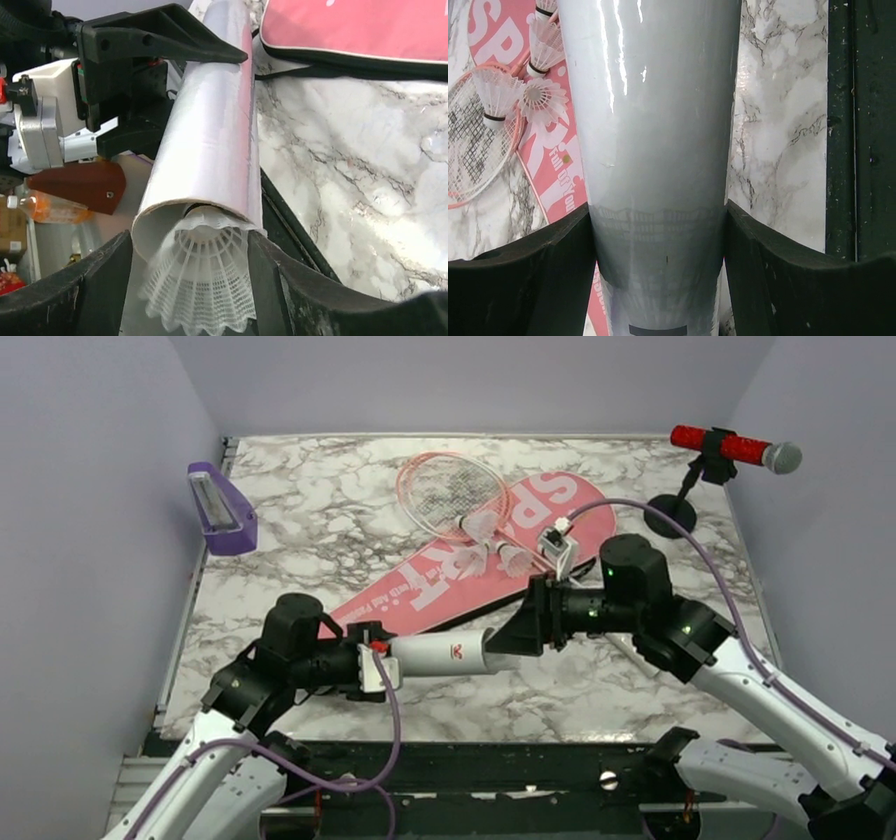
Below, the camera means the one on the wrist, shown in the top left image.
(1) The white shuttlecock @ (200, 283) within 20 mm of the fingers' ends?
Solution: no
